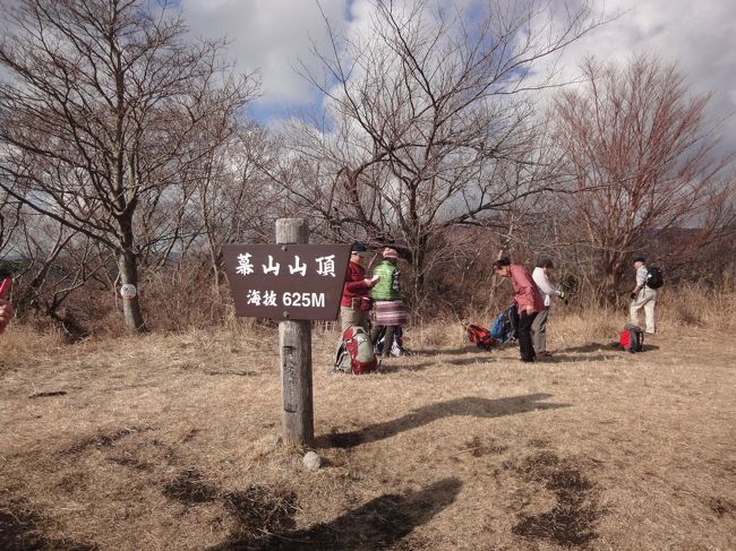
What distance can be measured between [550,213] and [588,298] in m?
2.38

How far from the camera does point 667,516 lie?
2.78 meters

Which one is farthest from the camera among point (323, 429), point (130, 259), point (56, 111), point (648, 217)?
point (648, 217)

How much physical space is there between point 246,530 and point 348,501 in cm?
62

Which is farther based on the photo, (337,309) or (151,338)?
(151,338)

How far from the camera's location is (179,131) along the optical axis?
28.2 feet

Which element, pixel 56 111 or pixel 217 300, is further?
pixel 217 300

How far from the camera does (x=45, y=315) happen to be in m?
9.95

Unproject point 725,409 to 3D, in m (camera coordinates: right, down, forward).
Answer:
(3.22, 1.20, 4.60)

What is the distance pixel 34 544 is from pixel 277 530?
48.5 inches

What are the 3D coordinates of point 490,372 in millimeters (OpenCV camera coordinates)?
(1427, 1131, 5938)

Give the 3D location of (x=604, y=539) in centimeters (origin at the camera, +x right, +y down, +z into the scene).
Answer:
(121, 135, 262)

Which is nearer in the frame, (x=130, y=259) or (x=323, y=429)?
(x=323, y=429)

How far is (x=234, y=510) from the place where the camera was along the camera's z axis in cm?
297

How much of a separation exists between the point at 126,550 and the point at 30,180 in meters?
7.89

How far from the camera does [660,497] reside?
117 inches

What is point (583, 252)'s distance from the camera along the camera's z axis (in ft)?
38.5

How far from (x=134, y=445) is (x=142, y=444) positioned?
0.18 ft

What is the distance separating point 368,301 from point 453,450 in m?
2.49

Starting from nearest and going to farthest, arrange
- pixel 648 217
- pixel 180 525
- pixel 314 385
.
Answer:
pixel 180 525 → pixel 314 385 → pixel 648 217

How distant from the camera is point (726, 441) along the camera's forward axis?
379cm

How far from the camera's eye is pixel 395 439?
3924 millimetres

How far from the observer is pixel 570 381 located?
218 inches
